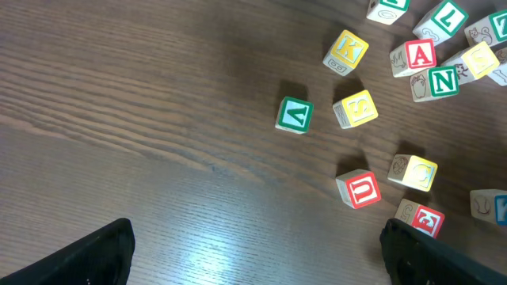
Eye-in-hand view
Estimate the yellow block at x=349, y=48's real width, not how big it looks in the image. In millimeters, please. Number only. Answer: 30
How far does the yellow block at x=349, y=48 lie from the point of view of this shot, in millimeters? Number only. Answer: 259
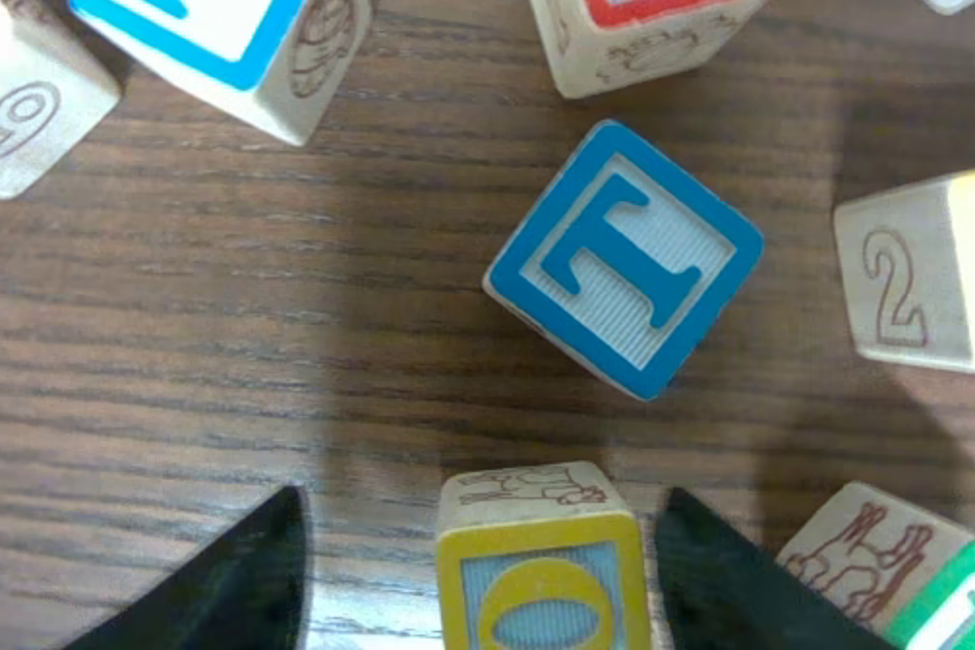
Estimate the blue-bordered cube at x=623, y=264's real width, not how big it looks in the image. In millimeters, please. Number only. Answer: 30
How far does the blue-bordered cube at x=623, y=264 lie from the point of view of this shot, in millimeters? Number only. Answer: 89
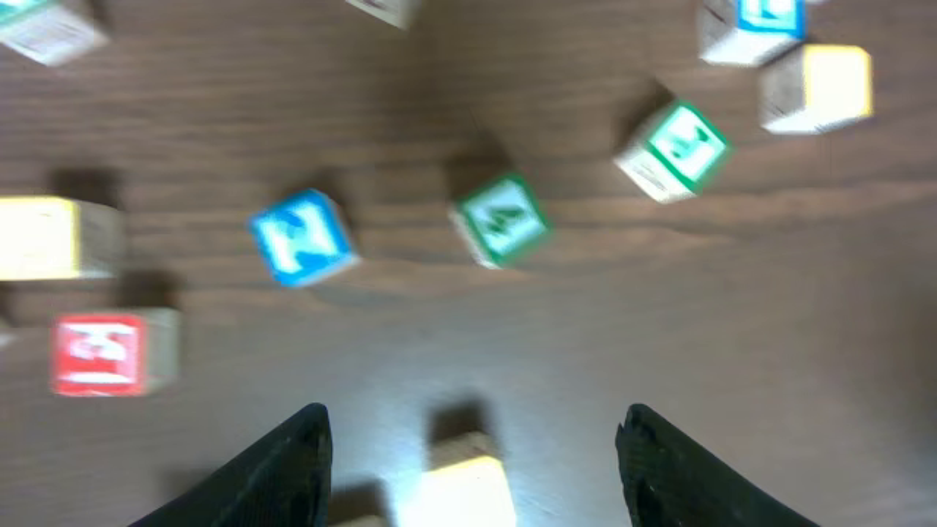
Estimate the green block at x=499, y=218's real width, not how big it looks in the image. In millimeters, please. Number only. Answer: 34
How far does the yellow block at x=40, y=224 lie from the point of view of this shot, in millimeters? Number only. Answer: 177
